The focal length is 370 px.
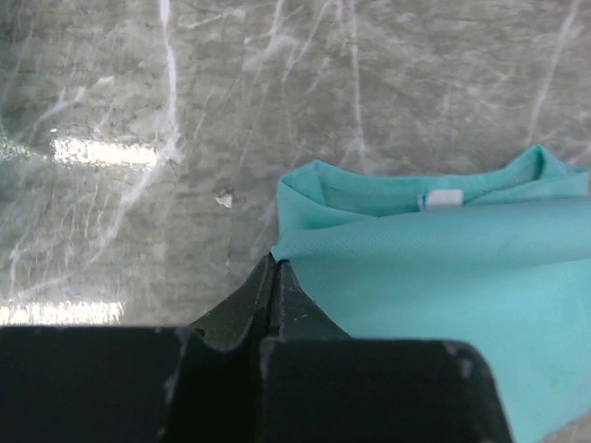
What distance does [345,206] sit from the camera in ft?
0.75

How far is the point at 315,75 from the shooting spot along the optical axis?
0.22m

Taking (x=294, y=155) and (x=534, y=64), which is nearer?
(x=294, y=155)

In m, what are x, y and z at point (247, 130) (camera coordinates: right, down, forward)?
(-0.028, -0.052, 0.212)

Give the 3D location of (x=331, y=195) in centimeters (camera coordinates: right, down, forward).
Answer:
(2.2, -1.6, 22.6)

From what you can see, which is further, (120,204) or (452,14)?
(452,14)

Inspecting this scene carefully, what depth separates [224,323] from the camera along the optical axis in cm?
8.1

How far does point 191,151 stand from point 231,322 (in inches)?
5.64

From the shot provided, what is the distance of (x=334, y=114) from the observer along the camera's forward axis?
8.84 inches

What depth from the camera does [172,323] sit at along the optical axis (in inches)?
8.39

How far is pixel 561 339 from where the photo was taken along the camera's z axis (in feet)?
0.82

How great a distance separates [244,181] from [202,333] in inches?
5.81

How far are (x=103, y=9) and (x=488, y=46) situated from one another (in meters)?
0.23

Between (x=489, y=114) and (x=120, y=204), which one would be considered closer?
(x=120, y=204)

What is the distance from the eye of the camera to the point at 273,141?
217 mm

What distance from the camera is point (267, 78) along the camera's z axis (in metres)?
0.21

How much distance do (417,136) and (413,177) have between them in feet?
0.09

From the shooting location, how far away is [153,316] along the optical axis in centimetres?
21.0

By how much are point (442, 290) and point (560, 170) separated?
145 millimetres

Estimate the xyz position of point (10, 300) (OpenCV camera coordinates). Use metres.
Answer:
(-0.148, 0.041, 0.189)

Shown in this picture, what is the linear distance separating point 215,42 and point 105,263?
0.13 metres

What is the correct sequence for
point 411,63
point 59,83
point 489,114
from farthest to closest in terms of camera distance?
1. point 489,114
2. point 411,63
3. point 59,83

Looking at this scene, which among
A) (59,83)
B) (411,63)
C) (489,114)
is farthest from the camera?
(489,114)
